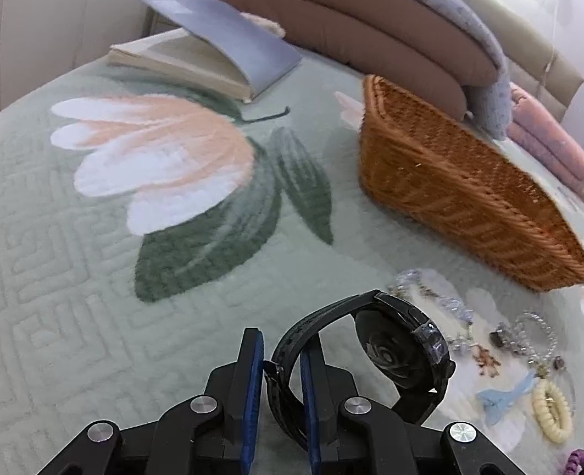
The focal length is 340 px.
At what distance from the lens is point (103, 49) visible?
113.3cm

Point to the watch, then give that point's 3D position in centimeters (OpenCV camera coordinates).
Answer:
[393, 358], at (4.3, 5.1, 13.2)

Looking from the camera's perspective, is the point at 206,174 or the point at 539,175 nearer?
the point at 206,174

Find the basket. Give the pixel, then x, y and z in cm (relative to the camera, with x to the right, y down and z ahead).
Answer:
[450,188], at (11.0, -3.5, 21.7)

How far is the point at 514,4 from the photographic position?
1.322m

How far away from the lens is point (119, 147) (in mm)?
202

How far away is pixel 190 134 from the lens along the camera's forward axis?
0.241 m

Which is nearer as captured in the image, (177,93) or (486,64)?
(177,93)

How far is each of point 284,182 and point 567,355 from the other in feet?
1.041

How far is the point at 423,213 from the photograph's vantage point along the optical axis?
257 millimetres

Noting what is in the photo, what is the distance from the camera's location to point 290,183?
0.785ft

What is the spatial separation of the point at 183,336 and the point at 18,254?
0.300 feet

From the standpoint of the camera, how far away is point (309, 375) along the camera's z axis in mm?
93

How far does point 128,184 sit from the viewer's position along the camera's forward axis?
0.180 m

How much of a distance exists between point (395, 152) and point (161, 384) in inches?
7.50

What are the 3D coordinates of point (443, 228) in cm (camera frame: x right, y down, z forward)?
(12.6, -0.8, 26.4)

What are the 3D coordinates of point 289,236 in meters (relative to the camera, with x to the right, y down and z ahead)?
(-0.001, -0.001, 0.203)

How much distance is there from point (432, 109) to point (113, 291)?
0.365 m

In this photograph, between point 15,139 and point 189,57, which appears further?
point 189,57
